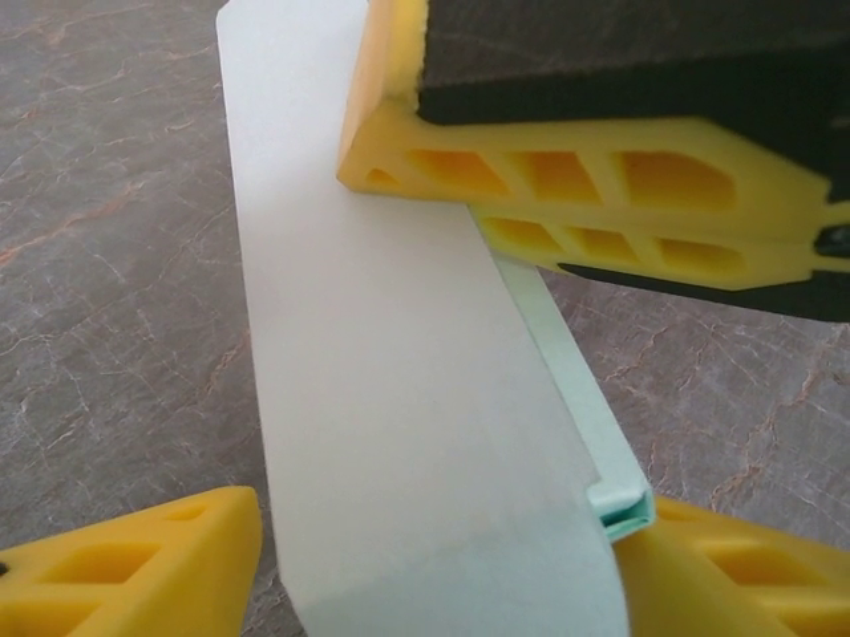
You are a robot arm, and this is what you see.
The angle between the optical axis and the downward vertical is 37°.
